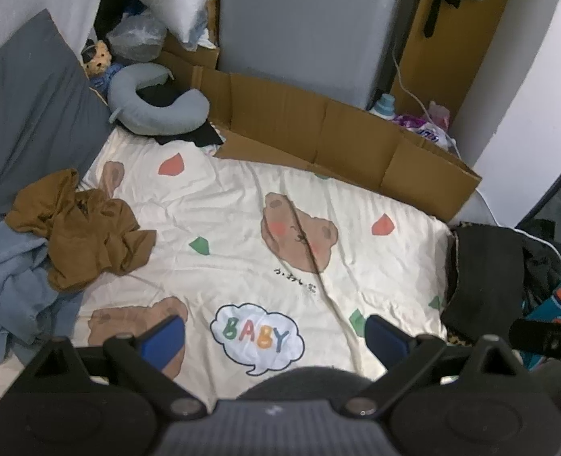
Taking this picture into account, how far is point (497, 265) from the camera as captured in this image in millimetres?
595

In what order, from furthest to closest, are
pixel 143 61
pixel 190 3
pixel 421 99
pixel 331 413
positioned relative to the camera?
pixel 421 99, pixel 143 61, pixel 190 3, pixel 331 413

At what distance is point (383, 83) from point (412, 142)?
0.367 m

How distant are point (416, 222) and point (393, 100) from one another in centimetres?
35.5

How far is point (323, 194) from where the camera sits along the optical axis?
0.782 metres

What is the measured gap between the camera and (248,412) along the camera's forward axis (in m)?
0.052

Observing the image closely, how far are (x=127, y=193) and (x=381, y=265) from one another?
0.674m

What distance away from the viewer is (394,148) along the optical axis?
28.39 inches

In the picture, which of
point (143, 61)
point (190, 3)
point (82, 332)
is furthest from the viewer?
point (143, 61)

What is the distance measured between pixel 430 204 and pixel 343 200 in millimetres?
262

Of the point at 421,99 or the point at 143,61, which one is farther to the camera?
the point at 421,99

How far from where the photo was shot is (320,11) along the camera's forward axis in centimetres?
58.6

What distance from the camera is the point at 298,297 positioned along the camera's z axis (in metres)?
0.600

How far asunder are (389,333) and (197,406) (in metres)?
0.086

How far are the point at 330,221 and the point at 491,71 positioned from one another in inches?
26.71

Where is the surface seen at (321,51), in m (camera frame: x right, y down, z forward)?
(0.110, -0.474, 0.671)

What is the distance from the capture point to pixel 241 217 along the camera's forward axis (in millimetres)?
707

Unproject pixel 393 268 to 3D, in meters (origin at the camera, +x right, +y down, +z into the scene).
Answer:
(0.278, 0.097, 0.669)

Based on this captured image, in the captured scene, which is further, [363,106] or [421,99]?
[421,99]

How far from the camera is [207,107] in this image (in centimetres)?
82.7

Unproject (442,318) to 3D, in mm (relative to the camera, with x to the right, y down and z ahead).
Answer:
(371, 203, 567)

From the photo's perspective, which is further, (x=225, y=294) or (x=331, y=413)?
(x=225, y=294)

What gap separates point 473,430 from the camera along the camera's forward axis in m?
0.039
